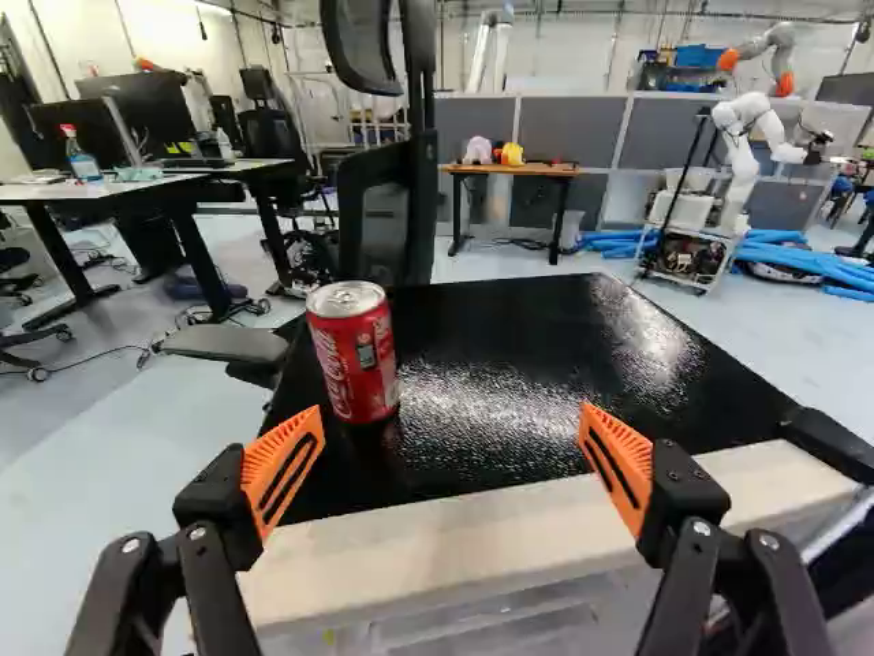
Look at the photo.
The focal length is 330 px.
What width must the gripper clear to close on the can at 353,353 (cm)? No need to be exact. 6
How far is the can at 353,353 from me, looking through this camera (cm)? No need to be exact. 23
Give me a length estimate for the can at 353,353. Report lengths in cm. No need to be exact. 11
